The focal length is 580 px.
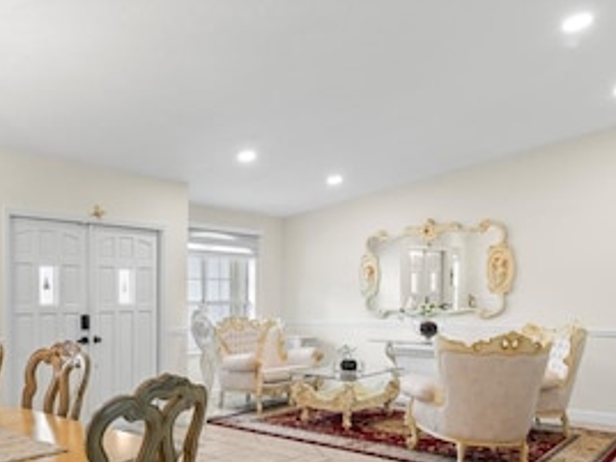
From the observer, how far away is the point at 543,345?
435 cm

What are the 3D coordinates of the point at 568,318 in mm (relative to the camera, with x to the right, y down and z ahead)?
(2391, 914, 6605)

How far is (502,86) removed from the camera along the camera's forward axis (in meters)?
4.94

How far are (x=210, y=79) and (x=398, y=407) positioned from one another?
167 inches

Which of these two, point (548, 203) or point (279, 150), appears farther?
point (548, 203)

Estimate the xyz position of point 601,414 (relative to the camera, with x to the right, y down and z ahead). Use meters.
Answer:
(2.63, 1.80, 6.39)

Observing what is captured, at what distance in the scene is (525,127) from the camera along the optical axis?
6099 millimetres

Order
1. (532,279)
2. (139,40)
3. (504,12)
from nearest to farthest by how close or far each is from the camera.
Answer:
(139,40)
(504,12)
(532,279)

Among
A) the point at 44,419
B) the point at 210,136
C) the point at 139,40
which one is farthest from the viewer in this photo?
the point at 210,136

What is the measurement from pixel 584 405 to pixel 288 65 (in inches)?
182

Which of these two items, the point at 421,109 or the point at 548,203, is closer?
the point at 421,109

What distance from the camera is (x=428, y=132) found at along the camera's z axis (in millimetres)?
5774

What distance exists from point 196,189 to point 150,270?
3.70 ft

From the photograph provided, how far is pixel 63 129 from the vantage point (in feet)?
13.4

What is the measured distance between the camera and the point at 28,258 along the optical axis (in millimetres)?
4375

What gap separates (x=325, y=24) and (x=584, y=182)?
13.4 feet

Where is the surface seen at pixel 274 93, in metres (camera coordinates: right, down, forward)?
(-0.29, -0.94, 4.29)

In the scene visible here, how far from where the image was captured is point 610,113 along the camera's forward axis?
6125 millimetres

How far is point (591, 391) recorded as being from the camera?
21.1 feet

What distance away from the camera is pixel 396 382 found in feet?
19.3

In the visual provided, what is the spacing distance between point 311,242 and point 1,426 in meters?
6.27

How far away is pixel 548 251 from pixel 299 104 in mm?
3428

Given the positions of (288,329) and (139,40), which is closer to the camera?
(139,40)
